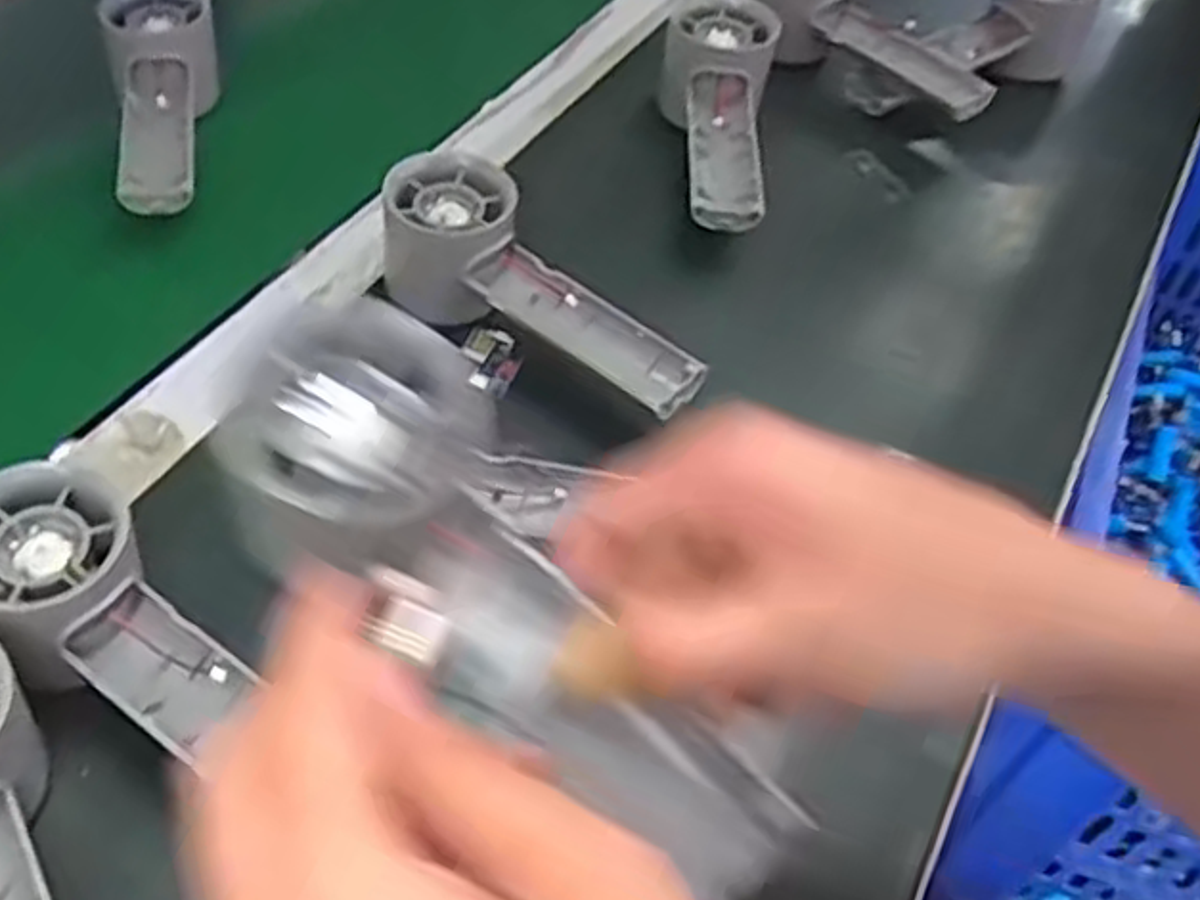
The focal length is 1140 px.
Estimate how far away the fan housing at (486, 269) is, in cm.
49.3
